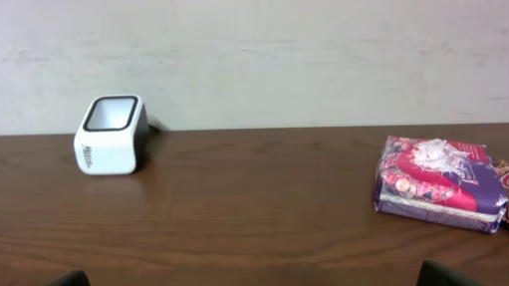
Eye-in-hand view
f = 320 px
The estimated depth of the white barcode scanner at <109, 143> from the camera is 44.6 centimetres.
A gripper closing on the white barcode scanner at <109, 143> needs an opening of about 9.9 centimetres.
